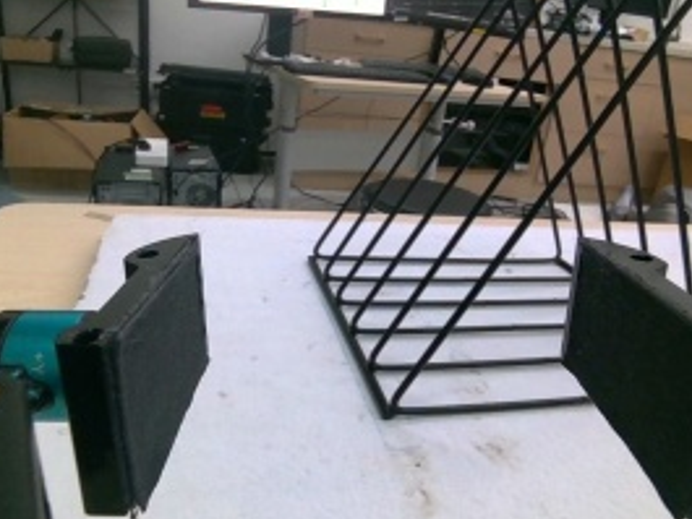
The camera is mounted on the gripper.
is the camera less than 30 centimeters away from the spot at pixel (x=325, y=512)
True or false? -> true
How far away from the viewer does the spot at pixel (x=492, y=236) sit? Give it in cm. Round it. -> It's 46 centimeters away.
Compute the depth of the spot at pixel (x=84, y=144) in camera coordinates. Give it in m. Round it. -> 2.29 meters from the camera.
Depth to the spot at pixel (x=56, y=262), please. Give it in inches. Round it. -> Depth: 14 inches.
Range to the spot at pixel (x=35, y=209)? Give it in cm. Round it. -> Maybe 44 centimeters.
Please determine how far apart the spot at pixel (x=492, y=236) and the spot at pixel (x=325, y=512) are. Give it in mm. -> Roughly 320 millimeters.
